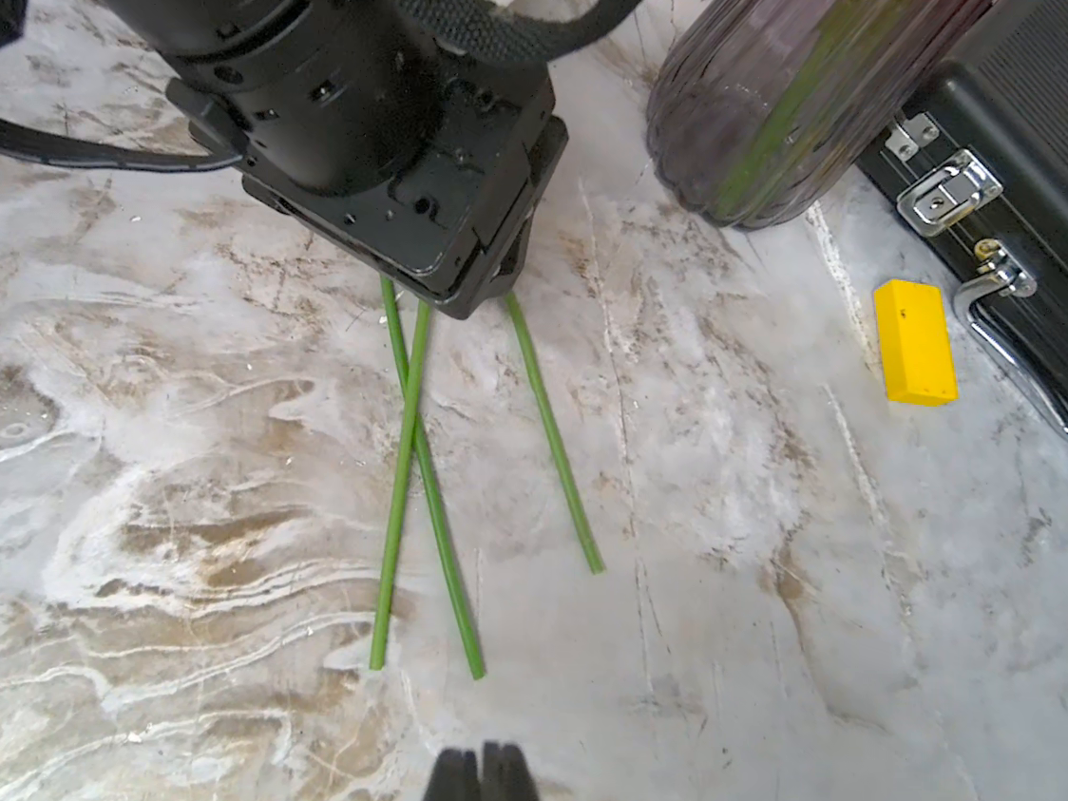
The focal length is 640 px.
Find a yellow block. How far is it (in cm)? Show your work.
Position in the image: (910, 311)
Edge pixels: (903, 280), (924, 405)
Size in pixels = √((924 − 903)² + (405 − 280)²) = 127 px
Real size ≈ 6.2 cm
Depth = focal length × real size ÷ size in pixels = 640 × 6.2 ÷ 127 = 31.2 cm
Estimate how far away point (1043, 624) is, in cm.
32.0
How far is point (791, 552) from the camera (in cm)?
29.9
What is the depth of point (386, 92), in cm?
15.4
